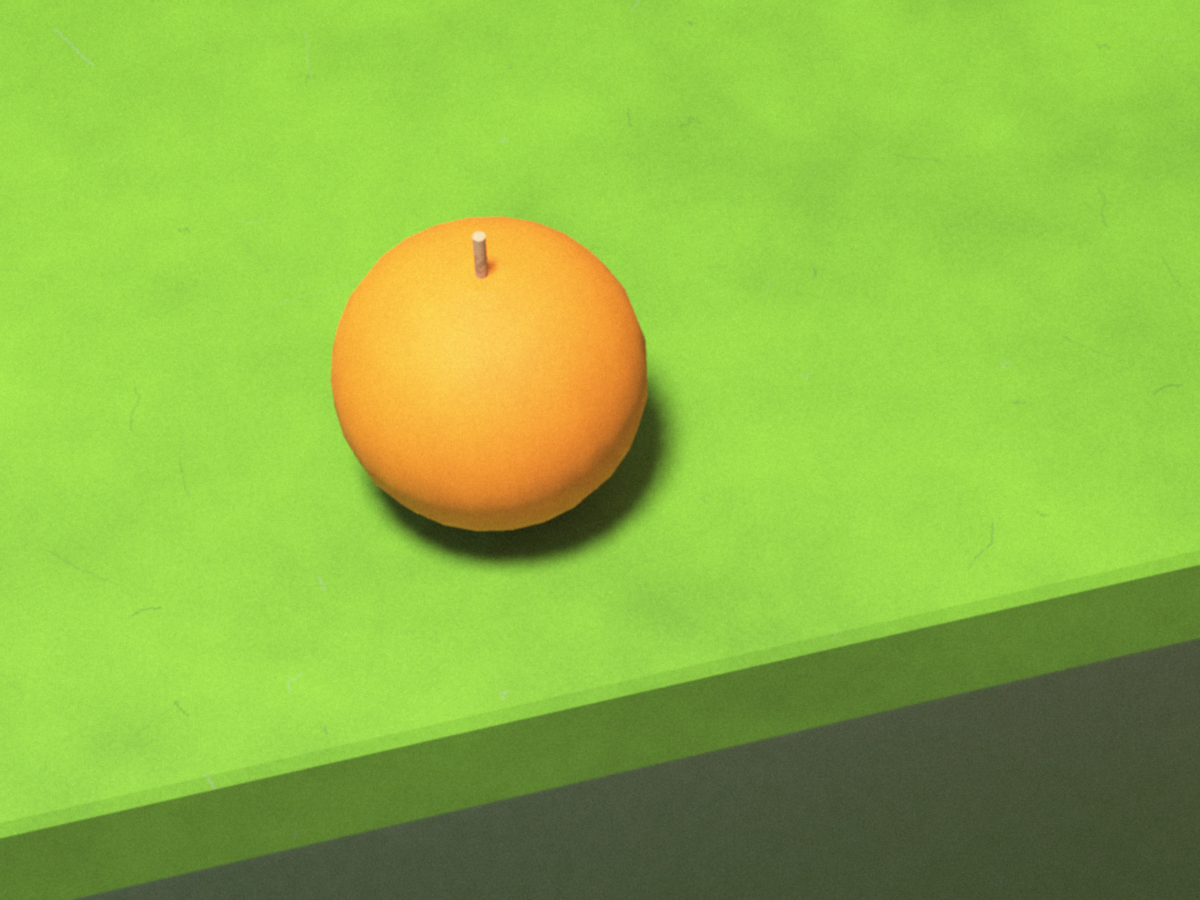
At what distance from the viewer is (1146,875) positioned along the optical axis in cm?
123.0

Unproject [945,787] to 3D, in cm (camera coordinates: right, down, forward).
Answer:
(15.2, 14.9, 126.0)

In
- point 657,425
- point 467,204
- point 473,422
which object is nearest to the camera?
point 473,422

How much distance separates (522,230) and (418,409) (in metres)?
0.042

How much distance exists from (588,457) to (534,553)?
0.033 metres

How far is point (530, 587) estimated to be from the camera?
1.821 feet

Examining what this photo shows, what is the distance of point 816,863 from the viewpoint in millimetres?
1237

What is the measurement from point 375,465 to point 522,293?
0.044 meters

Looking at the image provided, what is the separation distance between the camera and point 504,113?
0.639m

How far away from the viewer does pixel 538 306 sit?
0.528 meters

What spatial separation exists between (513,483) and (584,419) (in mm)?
18

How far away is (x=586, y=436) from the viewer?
20.95 inches

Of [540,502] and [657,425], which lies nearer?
[540,502]

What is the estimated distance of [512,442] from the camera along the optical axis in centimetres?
52.6

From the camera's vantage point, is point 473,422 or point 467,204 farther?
point 467,204

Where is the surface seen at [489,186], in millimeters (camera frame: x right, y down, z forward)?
(-24, -58, 624)

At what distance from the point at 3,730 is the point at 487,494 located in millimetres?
101

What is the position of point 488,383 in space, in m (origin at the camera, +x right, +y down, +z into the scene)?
(-0.020, -0.012, 0.523)

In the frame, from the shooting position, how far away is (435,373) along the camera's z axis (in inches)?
20.63

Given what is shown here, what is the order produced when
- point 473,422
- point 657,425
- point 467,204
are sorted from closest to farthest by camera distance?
point 473,422, point 657,425, point 467,204

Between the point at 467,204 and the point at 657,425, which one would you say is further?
the point at 467,204

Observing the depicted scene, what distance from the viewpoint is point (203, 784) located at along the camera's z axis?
52.9cm
